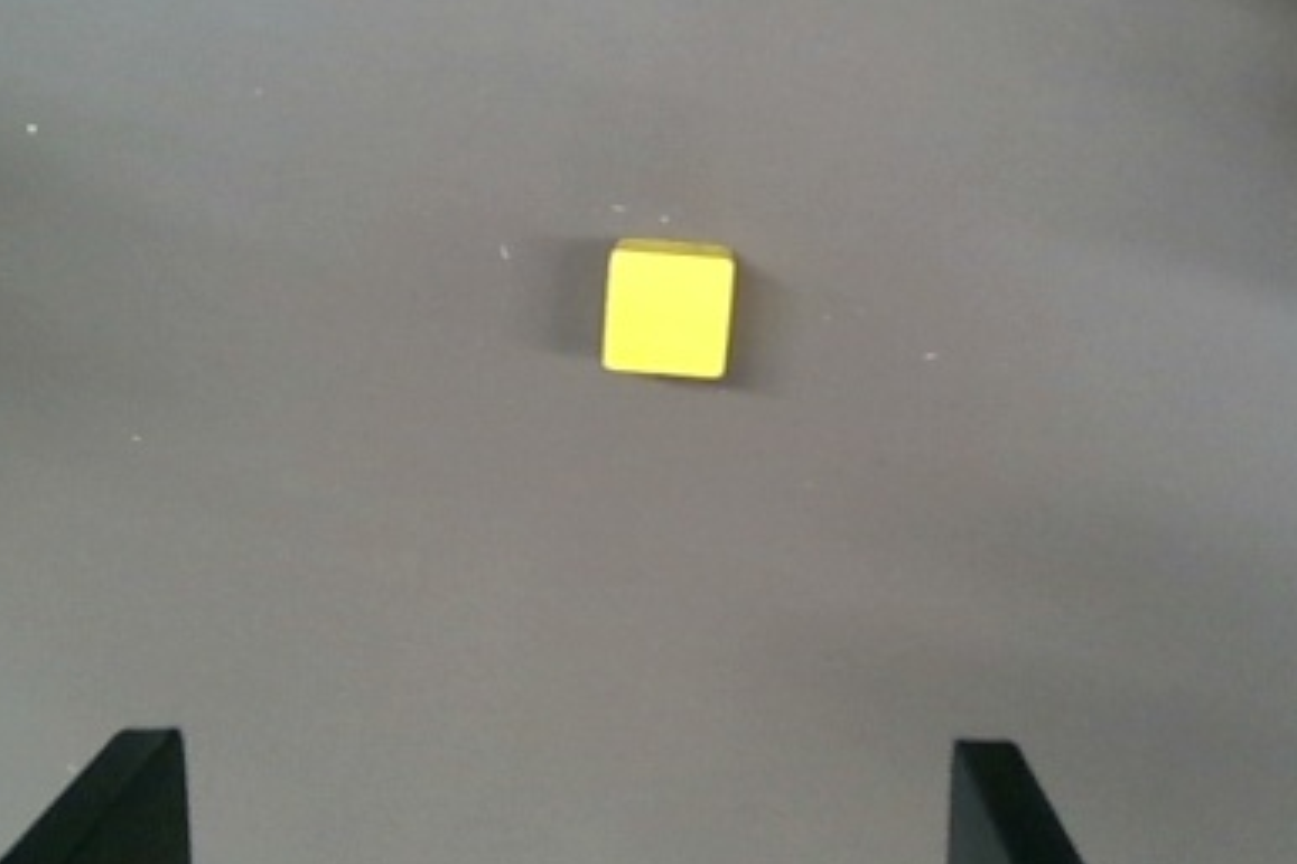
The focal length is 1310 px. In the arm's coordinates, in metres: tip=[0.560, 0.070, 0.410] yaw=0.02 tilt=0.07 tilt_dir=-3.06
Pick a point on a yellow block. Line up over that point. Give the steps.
Yellow block: at (670, 290)
Spot straight below the gripper: (691, 334)
Error right in the image ≈ -0.009 m
Error up in the image ≈ 0.018 m
Image right, in the arm's axes = (cos(yaw), sin(yaw)) = (cos(0.02), sin(0.02)) = (1.000, 0.020)
Image up, in the arm's axes = (-sin(yaw), cos(yaw)) = (-0.020, 1.000)
Move = error right · image right + error up · image up = -0.009 · (1.000, 0.020) + 0.018 · (-0.020, 1.000) = (-0.009, 0.018) m
Target = tip + move = (0.560, 0.070) + (-0.009, 0.018) = (0.551, 0.088) m
Length of the move = √((-0.009)² + 0.018²) = 0.02012 m
Lined up already (within 0.02 m)? 0.02012 ≥ 0.02, so no
